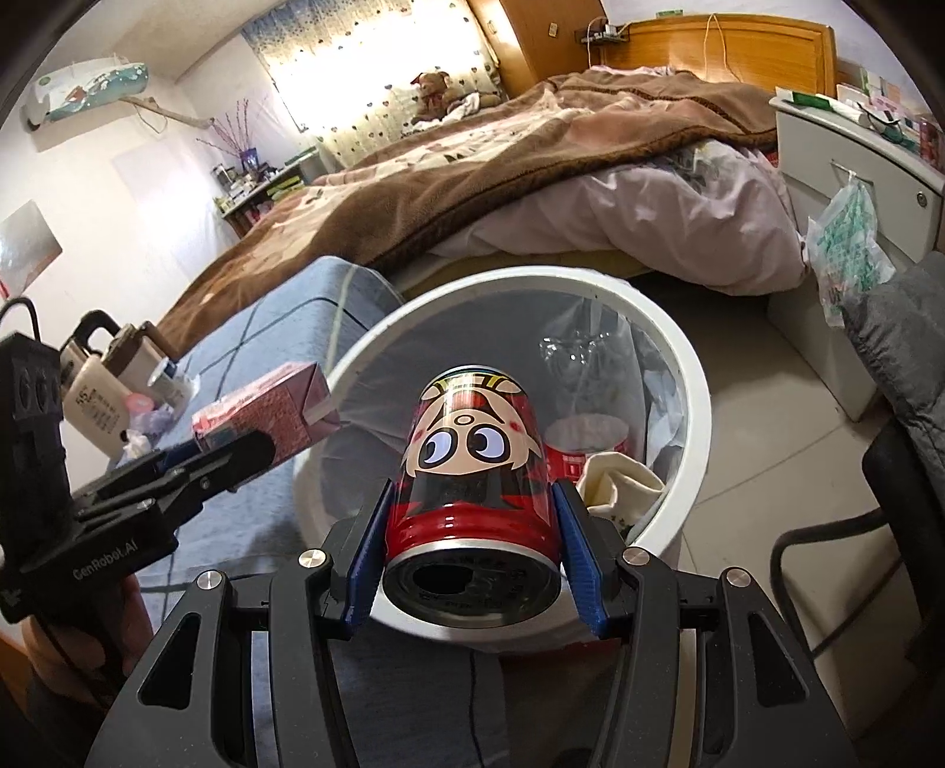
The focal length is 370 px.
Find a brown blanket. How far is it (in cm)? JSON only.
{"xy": [382, 211], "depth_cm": 57.4}
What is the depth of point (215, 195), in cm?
185.0
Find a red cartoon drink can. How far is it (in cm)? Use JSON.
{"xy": [473, 542], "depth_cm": 7.9}
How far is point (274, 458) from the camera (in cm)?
15.1
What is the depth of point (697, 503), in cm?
54.5
